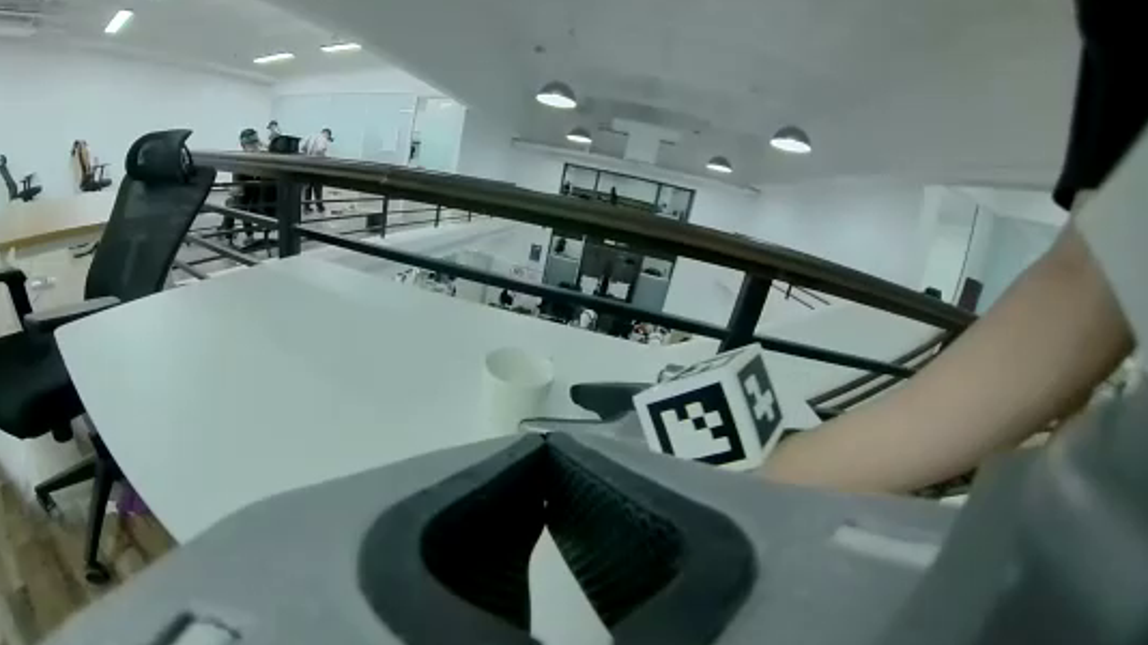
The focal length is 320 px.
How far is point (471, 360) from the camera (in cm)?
50.5
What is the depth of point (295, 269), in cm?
65.5
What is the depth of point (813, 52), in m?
2.846
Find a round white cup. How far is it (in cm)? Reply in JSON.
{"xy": [519, 375], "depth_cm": 38.6}
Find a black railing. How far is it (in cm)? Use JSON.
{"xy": [648, 235], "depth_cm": 70.2}
